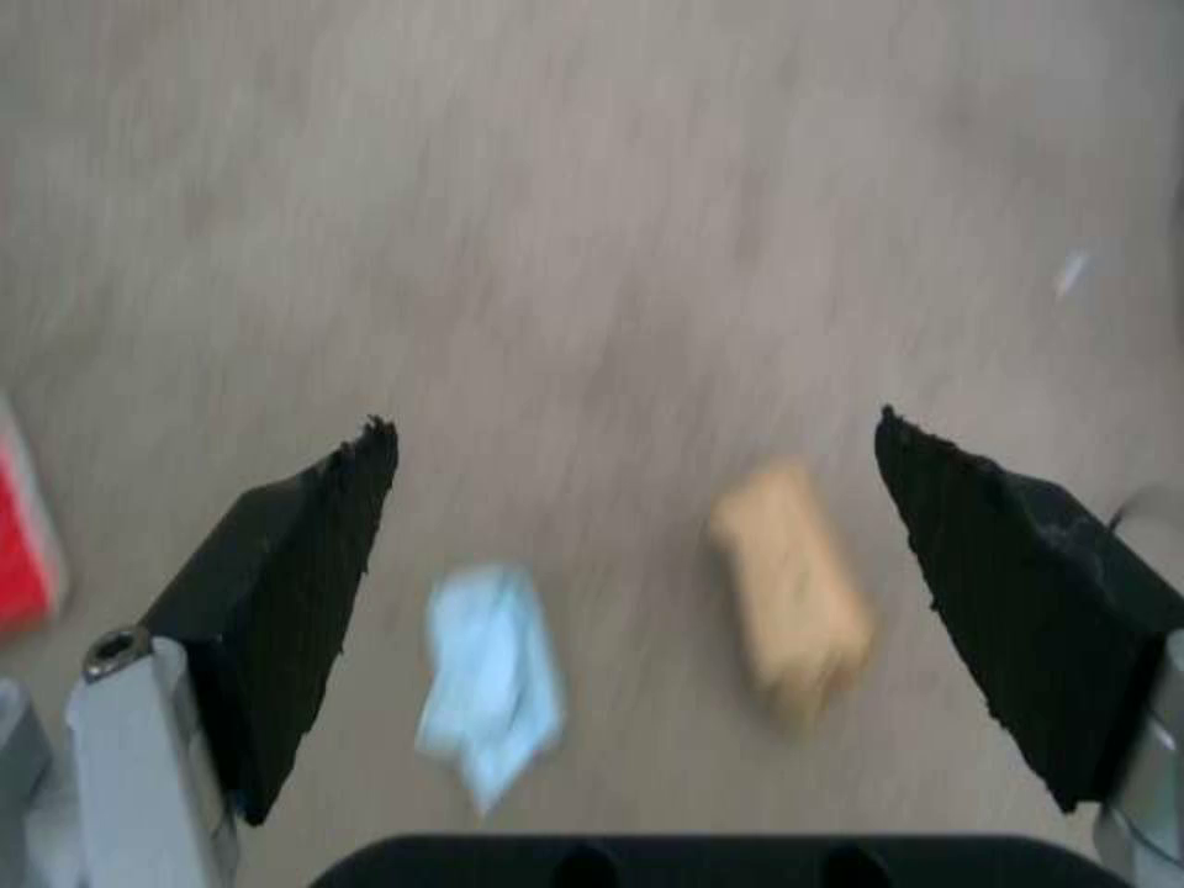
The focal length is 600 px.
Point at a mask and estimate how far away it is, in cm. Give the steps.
Position in the image: (495, 678)
Edge pixels: (431, 684), (563, 695)
Size in pixels = sqrt((563 - 431)^2 + (695 - 684)^2) = 132 px
Physical size ≈ 10.8 cm
Distance from the camera = focal length * physical size / size in pixels = 600 * 10.8 / 132 = 49.1 cm
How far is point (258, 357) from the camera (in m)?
0.575
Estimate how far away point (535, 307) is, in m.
0.666
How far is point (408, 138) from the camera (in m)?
0.745
